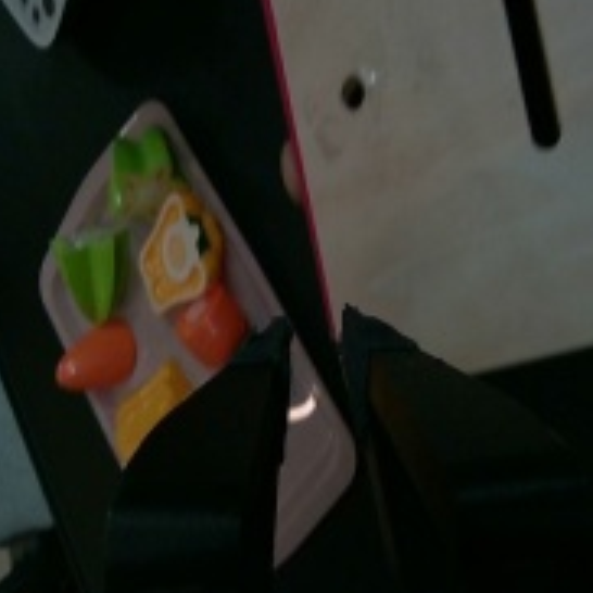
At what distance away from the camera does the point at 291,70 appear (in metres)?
0.173

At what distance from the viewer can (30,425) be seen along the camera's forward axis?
0.388 metres

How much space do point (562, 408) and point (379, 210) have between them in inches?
5.18

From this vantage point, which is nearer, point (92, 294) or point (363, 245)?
point (363, 245)

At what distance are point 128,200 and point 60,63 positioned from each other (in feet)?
0.389

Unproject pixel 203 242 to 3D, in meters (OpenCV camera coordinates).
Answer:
(-0.052, -0.023, 0.286)

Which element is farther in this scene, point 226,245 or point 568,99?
point 226,245

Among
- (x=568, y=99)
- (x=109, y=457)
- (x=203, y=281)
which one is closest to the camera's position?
(x=568, y=99)

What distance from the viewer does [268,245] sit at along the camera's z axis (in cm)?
29.3

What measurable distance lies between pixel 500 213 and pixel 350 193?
47 mm

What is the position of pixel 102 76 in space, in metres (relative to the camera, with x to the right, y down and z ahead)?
(-0.128, -0.109, 0.333)

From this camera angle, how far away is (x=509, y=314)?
0.505 feet

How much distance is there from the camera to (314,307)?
0.284 m

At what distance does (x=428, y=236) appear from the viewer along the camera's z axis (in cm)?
16.1

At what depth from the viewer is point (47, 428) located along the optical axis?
0.380 meters

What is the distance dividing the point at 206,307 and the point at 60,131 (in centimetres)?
16.0

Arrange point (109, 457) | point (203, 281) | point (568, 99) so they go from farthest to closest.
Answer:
point (109, 457)
point (203, 281)
point (568, 99)

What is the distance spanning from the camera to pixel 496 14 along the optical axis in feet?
0.481

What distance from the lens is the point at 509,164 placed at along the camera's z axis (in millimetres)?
149

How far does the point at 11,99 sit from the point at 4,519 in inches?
17.17

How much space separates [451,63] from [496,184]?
0.031 metres

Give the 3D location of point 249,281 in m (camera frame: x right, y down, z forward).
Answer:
(-0.027, -0.006, 0.294)

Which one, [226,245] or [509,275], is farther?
[226,245]
